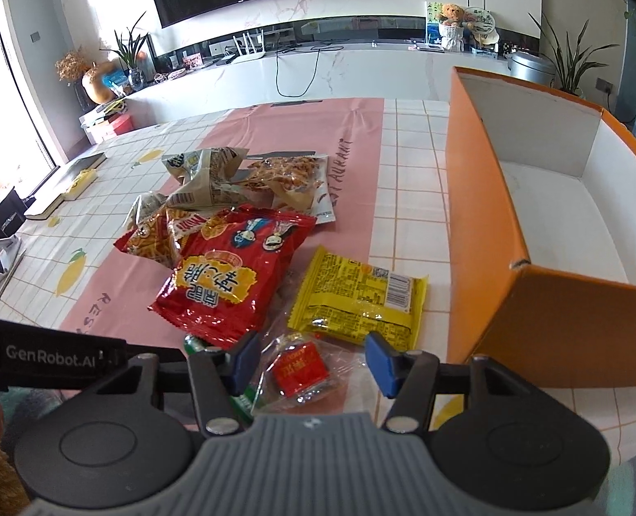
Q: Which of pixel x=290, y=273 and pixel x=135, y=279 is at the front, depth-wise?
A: pixel x=290, y=273
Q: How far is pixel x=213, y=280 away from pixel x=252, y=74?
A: about 1.699 m
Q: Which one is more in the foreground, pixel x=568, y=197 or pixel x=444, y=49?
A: pixel x=568, y=197
